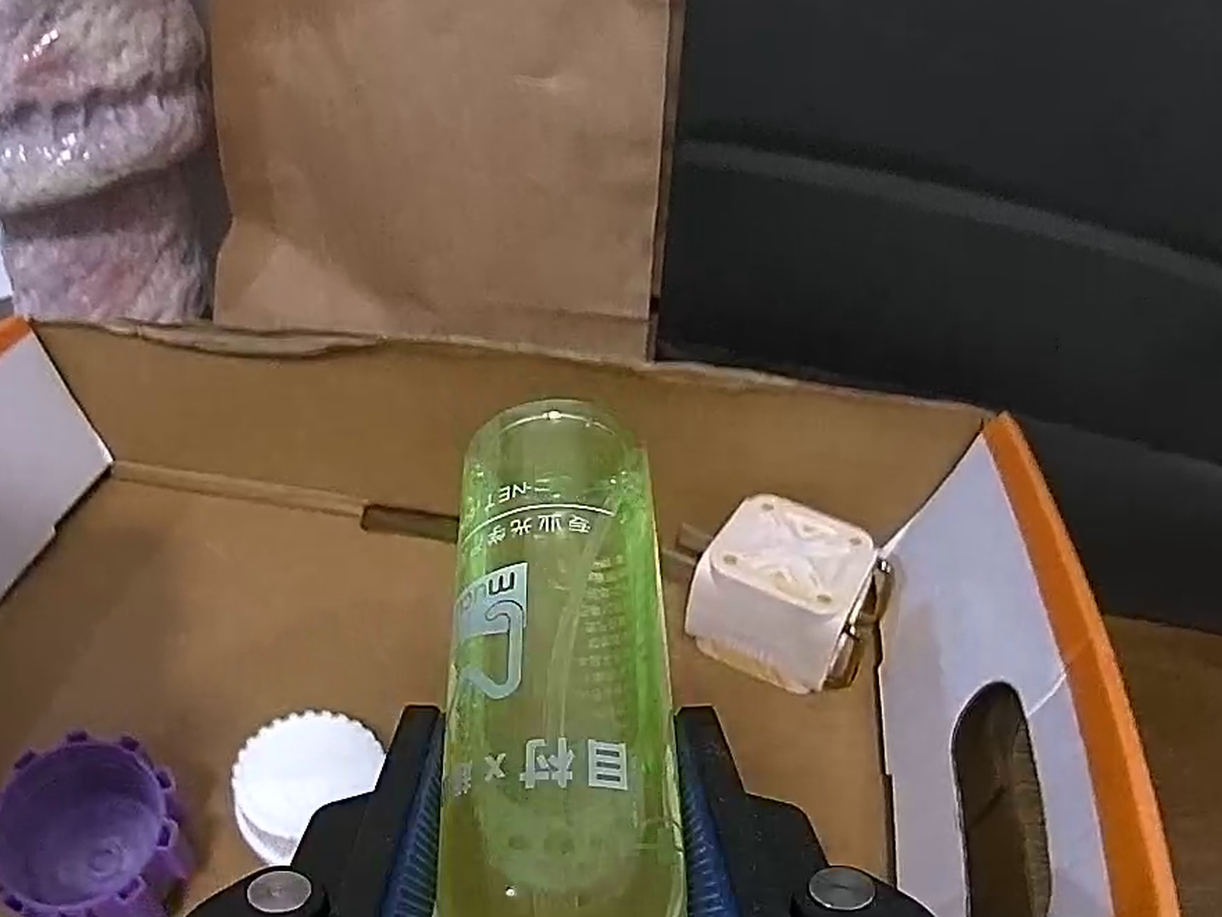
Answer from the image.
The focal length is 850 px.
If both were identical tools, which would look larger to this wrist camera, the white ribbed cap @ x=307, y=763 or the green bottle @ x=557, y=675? The green bottle.
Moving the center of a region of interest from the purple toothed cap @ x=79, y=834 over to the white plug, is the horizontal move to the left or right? Right.
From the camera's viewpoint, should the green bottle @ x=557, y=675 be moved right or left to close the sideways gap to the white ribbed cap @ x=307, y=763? Left.
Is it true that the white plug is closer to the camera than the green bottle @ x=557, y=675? No.
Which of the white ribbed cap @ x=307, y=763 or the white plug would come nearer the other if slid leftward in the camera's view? The white plug.
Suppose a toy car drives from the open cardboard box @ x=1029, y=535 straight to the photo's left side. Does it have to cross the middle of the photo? Yes.
